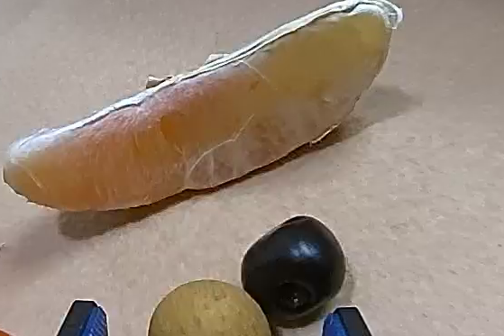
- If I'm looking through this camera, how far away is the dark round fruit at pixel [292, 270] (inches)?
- 4.7 in
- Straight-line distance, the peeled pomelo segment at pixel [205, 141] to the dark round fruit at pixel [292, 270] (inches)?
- 1.8 in
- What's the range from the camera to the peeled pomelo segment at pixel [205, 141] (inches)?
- 5.8 in
